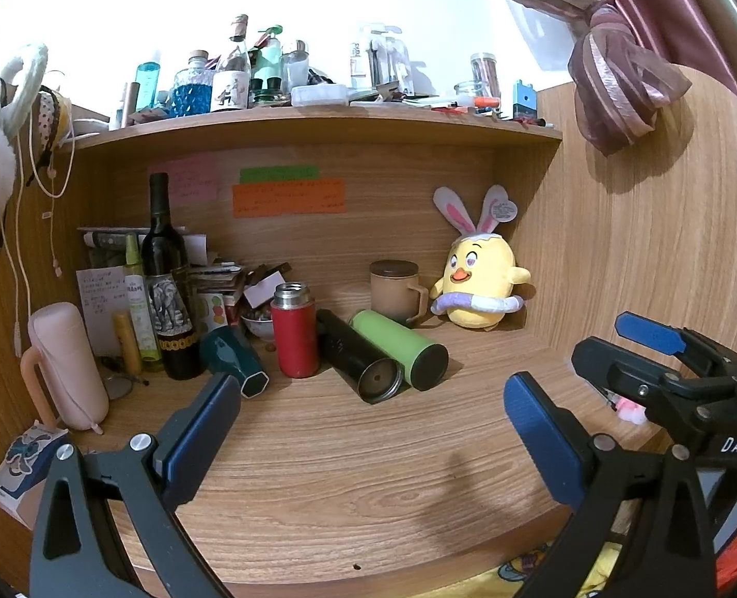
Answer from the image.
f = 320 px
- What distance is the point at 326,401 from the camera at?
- 39.0 cm
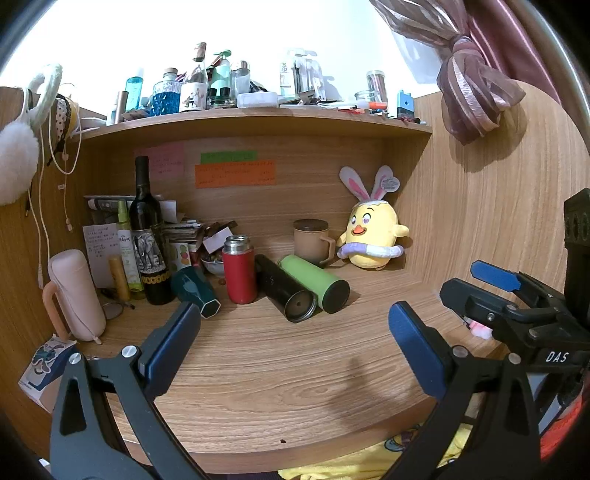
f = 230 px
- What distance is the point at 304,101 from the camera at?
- 33.6 cm
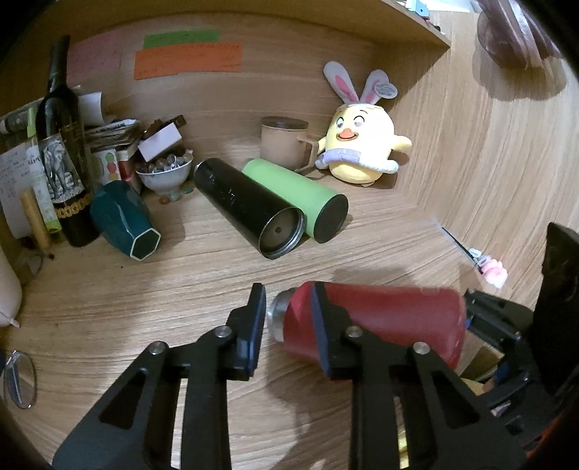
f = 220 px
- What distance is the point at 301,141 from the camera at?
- 37.8 cm
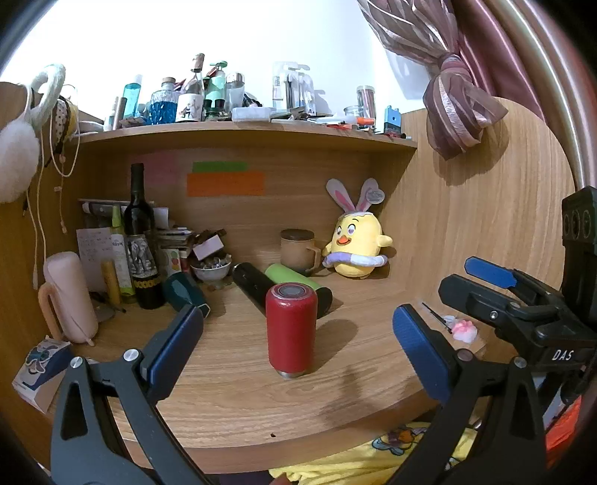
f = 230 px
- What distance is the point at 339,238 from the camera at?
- 60.6 cm
